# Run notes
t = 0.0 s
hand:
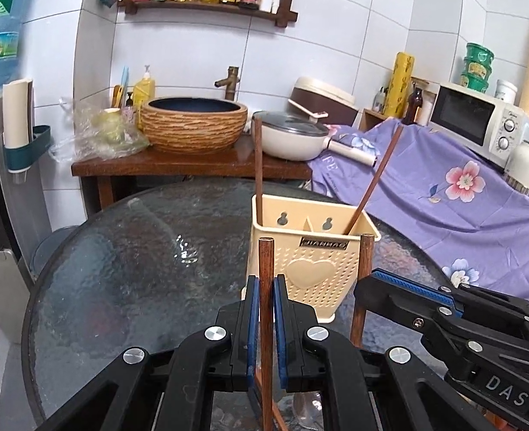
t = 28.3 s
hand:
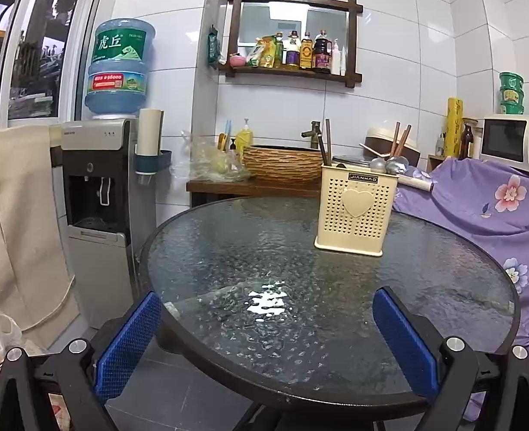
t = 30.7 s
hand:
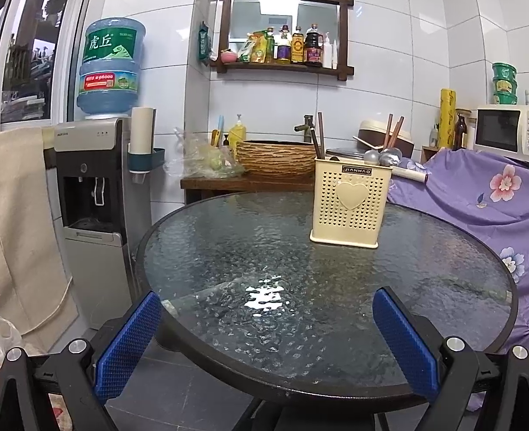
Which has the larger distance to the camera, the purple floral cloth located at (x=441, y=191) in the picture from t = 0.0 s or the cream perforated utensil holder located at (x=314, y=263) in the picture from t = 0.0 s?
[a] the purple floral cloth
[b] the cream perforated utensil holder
[a] the purple floral cloth

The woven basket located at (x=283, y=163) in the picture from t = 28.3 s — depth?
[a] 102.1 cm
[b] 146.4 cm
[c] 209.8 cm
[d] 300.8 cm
[a] 102.1 cm

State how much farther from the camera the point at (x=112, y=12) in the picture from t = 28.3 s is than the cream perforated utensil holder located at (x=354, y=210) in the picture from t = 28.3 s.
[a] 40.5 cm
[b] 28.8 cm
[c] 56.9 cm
[a] 40.5 cm

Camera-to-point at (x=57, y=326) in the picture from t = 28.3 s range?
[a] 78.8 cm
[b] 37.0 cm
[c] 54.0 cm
[a] 78.8 cm

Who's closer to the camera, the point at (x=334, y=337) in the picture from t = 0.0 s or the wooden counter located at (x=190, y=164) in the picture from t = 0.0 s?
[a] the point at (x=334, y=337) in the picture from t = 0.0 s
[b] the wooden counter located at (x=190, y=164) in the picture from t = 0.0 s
[a] the point at (x=334, y=337) in the picture from t = 0.0 s

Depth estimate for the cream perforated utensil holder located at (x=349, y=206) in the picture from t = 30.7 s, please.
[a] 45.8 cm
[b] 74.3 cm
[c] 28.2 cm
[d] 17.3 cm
[a] 45.8 cm

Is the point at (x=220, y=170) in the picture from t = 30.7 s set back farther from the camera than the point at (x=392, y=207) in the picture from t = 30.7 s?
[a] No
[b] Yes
[b] Yes

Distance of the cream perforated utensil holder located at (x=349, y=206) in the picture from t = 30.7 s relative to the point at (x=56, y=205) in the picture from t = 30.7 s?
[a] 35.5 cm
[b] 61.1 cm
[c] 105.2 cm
[c] 105.2 cm

